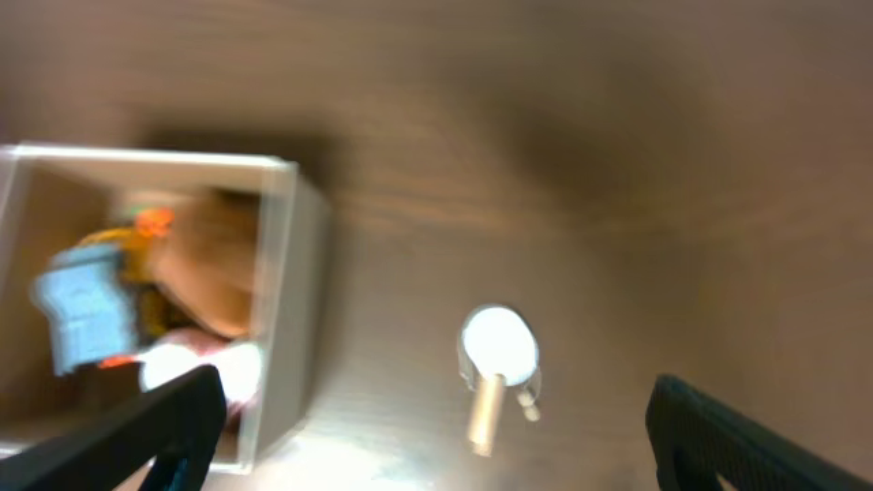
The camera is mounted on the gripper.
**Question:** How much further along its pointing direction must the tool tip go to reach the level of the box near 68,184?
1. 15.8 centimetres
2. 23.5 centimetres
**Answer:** 2

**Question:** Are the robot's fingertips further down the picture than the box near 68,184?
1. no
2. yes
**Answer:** 2

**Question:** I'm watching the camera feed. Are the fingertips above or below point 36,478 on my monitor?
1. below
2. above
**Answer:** 2

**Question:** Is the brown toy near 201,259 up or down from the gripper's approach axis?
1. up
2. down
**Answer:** 2

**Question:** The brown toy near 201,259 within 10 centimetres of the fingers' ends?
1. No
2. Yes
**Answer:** 1

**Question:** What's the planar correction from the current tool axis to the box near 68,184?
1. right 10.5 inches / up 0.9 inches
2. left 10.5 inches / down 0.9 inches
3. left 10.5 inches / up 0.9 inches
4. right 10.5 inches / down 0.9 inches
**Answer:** 2

